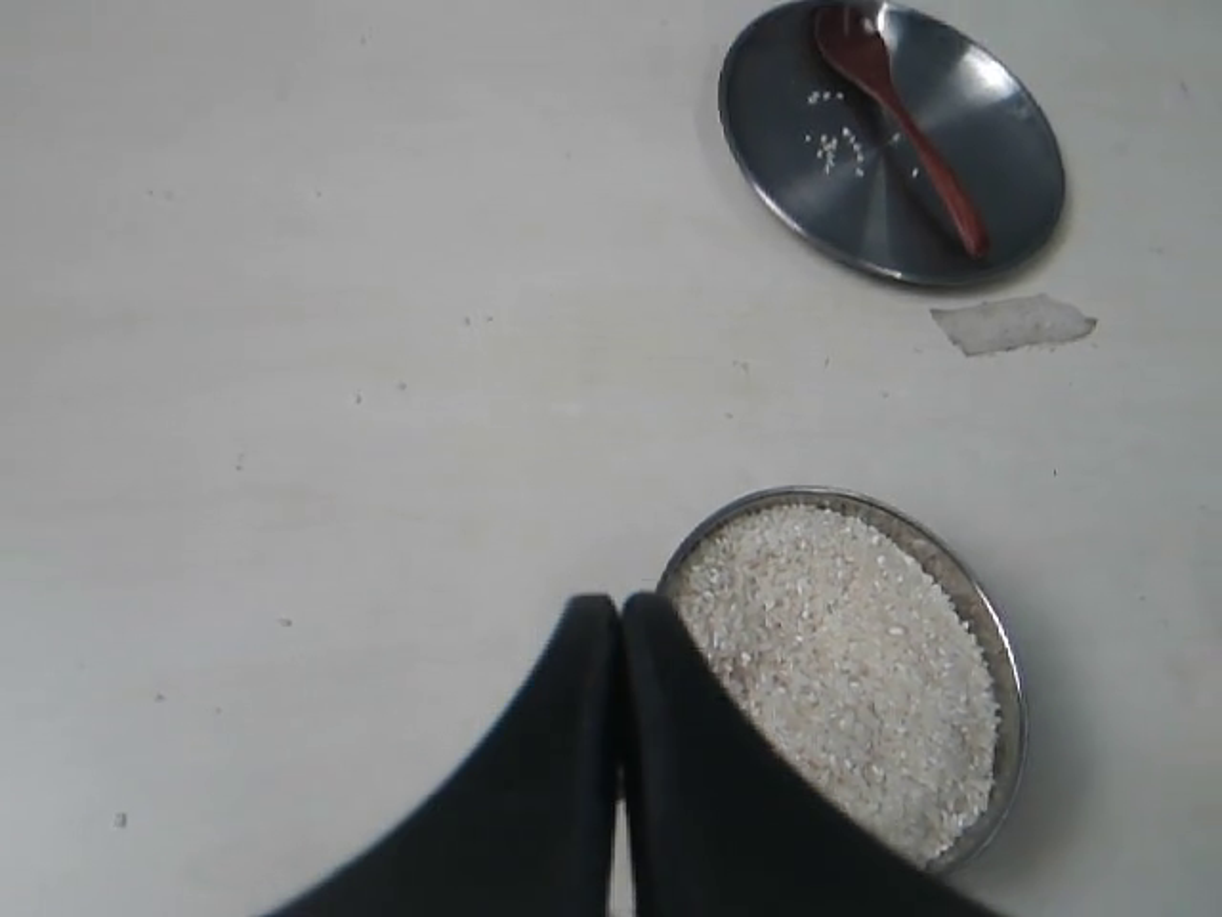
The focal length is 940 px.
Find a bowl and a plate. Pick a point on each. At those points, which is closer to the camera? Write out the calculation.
Bowl: at (919, 543), depth ≈ 37.2 cm
Plate: at (825, 157), depth ≈ 53.1 cm
Comparison: 37.2 < 53.1
Closer: bowl
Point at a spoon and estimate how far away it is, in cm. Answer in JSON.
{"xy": [850, 42], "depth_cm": 56.1}
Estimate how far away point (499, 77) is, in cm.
51.8
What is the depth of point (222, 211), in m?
0.45
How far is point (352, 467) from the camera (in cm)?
40.4
